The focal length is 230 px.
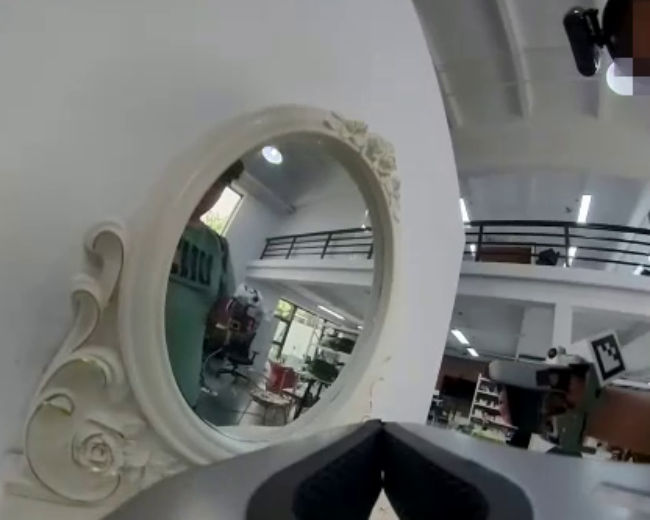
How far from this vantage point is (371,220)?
605 millimetres

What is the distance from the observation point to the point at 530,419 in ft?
0.608

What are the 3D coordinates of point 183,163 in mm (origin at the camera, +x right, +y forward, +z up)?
(-166, 265, 116)

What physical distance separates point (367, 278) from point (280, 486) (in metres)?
0.564

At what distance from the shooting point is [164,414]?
22.4 cm

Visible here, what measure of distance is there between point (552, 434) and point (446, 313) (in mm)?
998

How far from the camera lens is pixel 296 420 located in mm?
418

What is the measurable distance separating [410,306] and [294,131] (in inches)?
22.04

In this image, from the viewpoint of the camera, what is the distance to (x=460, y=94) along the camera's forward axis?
386.5 cm

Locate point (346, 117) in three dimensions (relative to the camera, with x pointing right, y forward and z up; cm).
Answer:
(3.3, 45.4, 28.6)

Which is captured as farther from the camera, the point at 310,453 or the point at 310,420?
the point at 310,420

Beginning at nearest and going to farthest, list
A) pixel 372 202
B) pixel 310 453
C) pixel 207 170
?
pixel 310 453 < pixel 207 170 < pixel 372 202

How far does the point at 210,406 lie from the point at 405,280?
0.560 m

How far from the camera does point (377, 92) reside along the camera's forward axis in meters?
0.560

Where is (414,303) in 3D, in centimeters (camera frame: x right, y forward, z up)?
(28.9, 71.4, -13.7)

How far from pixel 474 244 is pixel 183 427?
3.968 meters

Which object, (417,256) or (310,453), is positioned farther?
(417,256)

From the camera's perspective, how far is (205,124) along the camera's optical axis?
288 millimetres

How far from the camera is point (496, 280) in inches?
104.28

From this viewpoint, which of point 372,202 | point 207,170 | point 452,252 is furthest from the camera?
point 452,252

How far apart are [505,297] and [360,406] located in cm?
300.7

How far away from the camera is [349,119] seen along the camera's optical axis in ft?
1.506

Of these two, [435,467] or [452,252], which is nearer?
[435,467]
